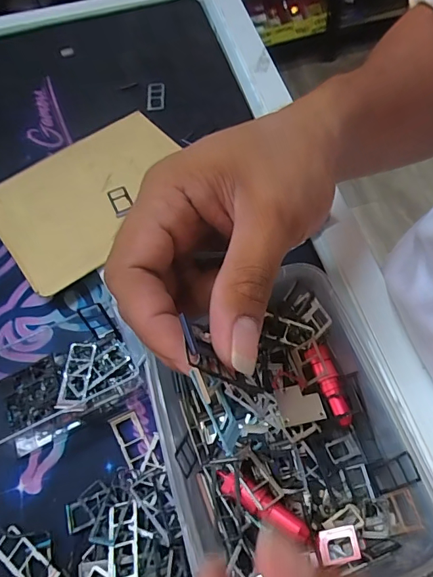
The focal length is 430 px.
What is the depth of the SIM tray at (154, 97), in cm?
43.5
